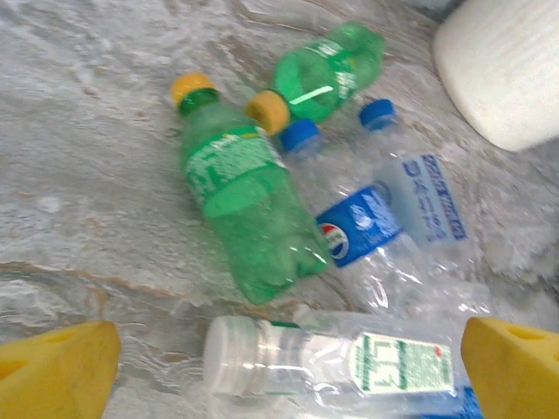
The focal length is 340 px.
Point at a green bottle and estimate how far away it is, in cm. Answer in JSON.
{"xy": [238, 176], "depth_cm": 19.6}
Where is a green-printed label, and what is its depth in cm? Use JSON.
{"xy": [387, 364], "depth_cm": 19.6}
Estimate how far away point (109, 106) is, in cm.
23.2
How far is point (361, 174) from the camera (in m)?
0.249
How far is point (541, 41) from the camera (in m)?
0.354
